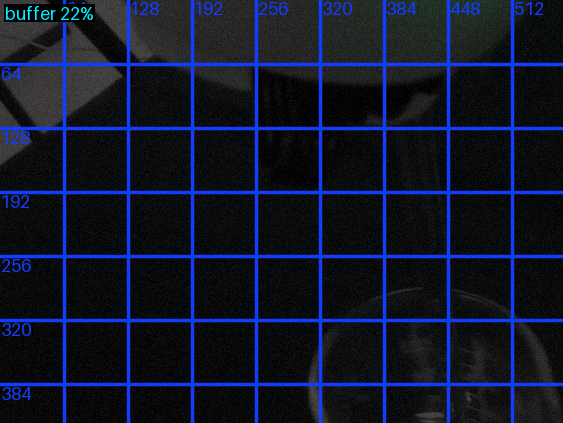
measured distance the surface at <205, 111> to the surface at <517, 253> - 25.0 centimeters
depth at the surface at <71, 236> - 44.5 centimeters
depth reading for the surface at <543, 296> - 33.5 centimeters
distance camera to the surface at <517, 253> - 35.7 centimeters
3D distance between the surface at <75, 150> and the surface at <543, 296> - 33.4 centimeters
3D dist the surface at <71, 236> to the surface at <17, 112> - 61.6 centimeters
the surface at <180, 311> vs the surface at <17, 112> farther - The surface at <17, 112>
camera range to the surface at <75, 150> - 51.6 centimeters
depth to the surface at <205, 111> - 51.5 centimeters
